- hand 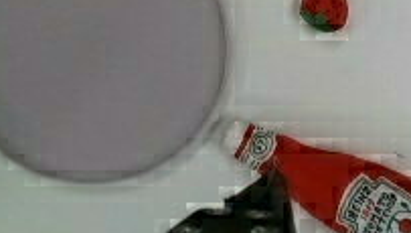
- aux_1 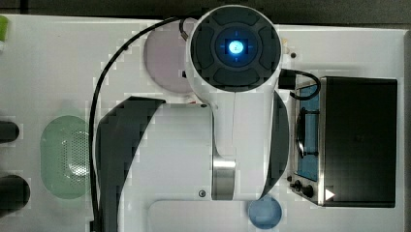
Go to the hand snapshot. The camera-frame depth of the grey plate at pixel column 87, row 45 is 57 cm.
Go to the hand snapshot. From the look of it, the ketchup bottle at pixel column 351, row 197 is 53 cm from the camera.
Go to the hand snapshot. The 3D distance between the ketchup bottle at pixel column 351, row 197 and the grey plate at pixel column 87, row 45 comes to 27 cm.
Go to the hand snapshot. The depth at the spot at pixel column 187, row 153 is 58 cm.
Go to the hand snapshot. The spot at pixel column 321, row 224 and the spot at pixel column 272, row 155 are 8 cm apart.
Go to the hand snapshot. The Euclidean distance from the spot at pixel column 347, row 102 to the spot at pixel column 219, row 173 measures 14 cm.
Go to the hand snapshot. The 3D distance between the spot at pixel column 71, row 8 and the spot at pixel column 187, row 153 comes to 17 cm.
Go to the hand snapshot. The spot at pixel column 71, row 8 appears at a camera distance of 56 cm.
